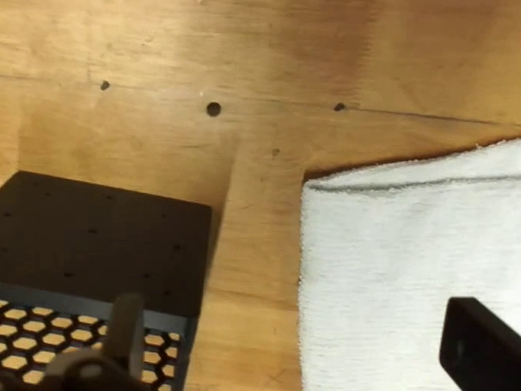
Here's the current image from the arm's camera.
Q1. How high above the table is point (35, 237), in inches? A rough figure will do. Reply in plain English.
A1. Its height is 3 inches.

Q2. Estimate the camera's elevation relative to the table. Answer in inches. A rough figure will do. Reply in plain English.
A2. It's 14 inches up.

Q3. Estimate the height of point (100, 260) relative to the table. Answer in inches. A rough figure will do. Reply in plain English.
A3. It's 4 inches up.

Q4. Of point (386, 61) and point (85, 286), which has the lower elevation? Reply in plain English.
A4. Point (386, 61) is lower.

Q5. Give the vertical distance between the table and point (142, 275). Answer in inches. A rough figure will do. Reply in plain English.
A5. It's 4 inches up.

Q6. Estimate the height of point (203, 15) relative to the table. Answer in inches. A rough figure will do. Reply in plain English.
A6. Its height is 0 inches.

